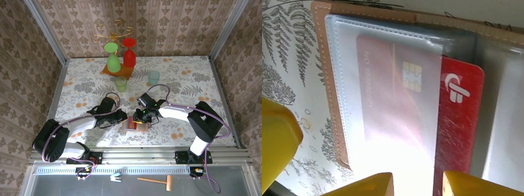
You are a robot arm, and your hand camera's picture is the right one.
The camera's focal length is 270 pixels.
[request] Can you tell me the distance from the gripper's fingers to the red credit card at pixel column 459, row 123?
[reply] 1.0 in
